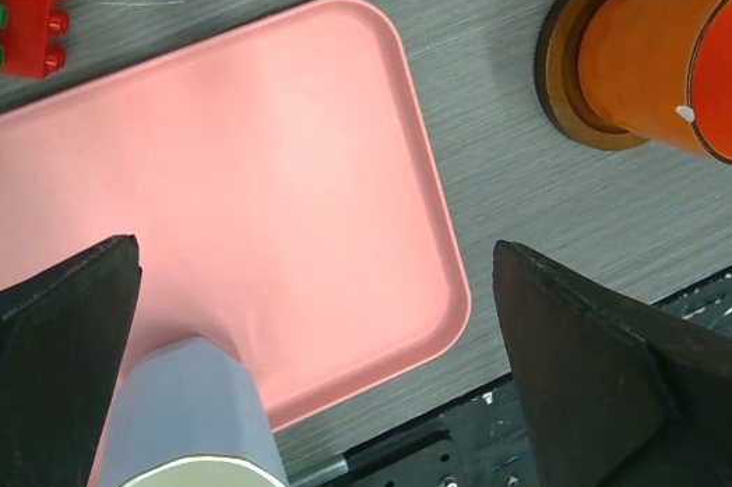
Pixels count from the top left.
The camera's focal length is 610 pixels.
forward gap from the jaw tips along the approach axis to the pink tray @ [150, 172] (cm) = 11.4
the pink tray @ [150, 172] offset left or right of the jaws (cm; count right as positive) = -8.5
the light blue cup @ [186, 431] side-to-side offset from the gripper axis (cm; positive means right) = -5.2
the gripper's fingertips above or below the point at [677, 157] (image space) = below
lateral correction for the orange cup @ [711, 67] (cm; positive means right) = 18.2
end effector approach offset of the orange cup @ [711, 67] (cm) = 13.4
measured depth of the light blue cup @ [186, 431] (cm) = 23.8
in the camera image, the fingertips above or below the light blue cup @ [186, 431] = above
